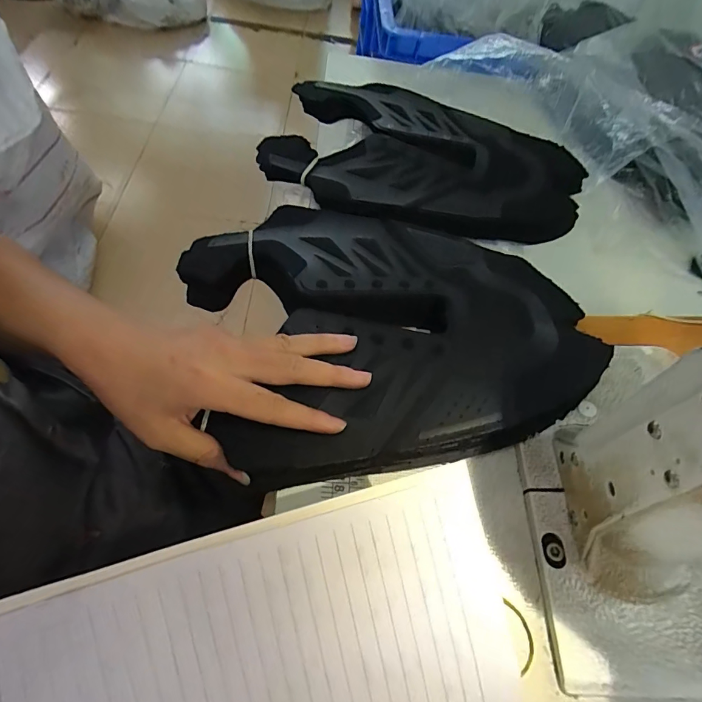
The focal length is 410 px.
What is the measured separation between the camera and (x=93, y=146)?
1858 mm

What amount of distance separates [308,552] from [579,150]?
0.52m

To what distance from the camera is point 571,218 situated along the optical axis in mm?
413

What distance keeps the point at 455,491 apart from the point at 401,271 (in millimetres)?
175

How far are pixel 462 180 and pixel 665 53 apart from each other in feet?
1.10

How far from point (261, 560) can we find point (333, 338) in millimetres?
137

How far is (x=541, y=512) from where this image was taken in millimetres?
253

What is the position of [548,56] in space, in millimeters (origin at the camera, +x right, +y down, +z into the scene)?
(200, -299, 418)

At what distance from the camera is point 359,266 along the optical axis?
1.034 ft

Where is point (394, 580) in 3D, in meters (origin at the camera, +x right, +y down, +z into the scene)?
(0.019, 0.101, 0.181)

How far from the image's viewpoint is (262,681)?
17.2cm

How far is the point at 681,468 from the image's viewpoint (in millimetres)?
162

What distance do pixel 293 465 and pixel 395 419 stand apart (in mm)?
68

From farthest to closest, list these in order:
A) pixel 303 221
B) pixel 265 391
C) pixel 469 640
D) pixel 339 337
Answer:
1. pixel 303 221
2. pixel 339 337
3. pixel 265 391
4. pixel 469 640

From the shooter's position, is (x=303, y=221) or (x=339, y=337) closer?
(x=339, y=337)

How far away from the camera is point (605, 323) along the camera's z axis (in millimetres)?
340

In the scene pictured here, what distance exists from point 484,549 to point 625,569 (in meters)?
0.09

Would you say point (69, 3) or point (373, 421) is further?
point (69, 3)

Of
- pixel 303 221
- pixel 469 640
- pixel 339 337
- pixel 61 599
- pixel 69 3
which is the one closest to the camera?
pixel 61 599

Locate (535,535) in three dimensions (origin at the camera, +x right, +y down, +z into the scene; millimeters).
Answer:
(111, 111, 248)

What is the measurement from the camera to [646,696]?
0.21 metres

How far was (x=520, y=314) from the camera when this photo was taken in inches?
11.51

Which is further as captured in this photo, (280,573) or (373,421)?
(373,421)
